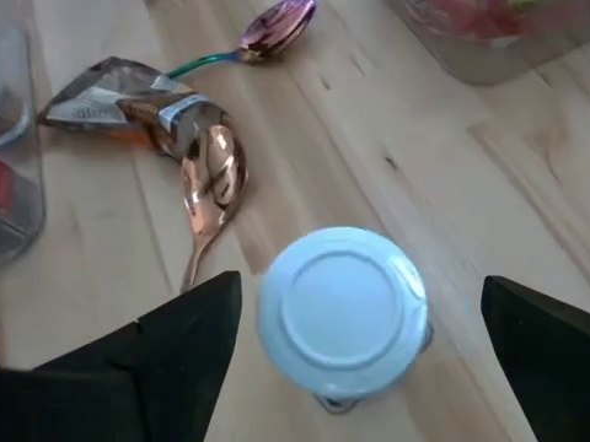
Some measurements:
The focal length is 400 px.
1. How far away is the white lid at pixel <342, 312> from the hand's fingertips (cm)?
0.9
